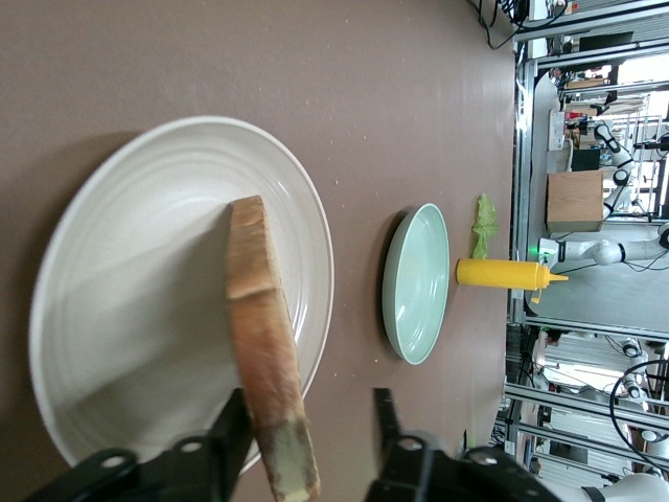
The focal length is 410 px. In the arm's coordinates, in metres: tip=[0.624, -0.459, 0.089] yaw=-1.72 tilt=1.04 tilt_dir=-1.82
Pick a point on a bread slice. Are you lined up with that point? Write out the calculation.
Bread slice: pixel (263, 339)
Where the gripper would land, going straight down: (179, 366)
Offset right in the image ≈ -0.033 m, ignoring height (the point only appears right of the landing spot because of the viewpoint)
Offset up in the image ≈ 0.043 m
Image right, in the arm's axes = (cos(yaw), sin(yaw)) = (cos(-1.72), sin(-1.72)) = (-0.149, -0.989)
Image up, in the arm's axes = (-sin(yaw), cos(yaw)) = (0.989, -0.149)
Move = offset right × image right + offset up × image up = -0.033 × (-0.149, -0.989) + 0.043 × (0.989, -0.149) = (0.047, 0.026) m
Target = tip + move = (0.624, -0.459) + (0.047, 0.026) = (0.671, -0.433) m
Distance to move = √(0.047² + 0.026²) = 0.054 m
Lined up (within 0.02 m)? 0.054 ≥ 0.02, so no
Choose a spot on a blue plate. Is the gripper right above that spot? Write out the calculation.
Blue plate: pixel (416, 261)
Where the gripper would land, going straight down: (179, 366)
Offset right in the image ≈ 0.372 m
Offset up in the image ≈ -0.010 m, ignoring height (the point only appears above the landing spot because of the viewpoint)
Image right, in the arm's axes = (cos(yaw), sin(yaw)) = (cos(-1.72), sin(-1.72)) = (-0.149, -0.989)
Image up, in the arm's axes = (-sin(yaw), cos(yaw)) = (0.989, -0.149)
Move = offset right × image right + offset up × image up = 0.372 × (-0.149, -0.989) + (-0.010) × (0.989, -0.149) = (-0.065, -0.366) m
Target = tip + move = (0.624, -0.459) + (-0.065, -0.366) = (0.559, -0.825) m
Distance to move = √((-0.065)² + (-0.366)²) = 0.372 m
Lined up (within 0.02 m)? 0.372 ≥ 0.02, so no
